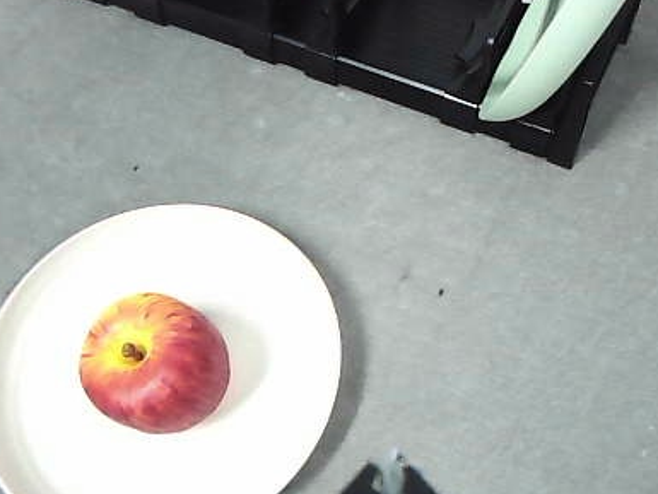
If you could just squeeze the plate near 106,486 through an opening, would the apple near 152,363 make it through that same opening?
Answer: yes
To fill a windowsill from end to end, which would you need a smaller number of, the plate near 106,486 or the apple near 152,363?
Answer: the plate
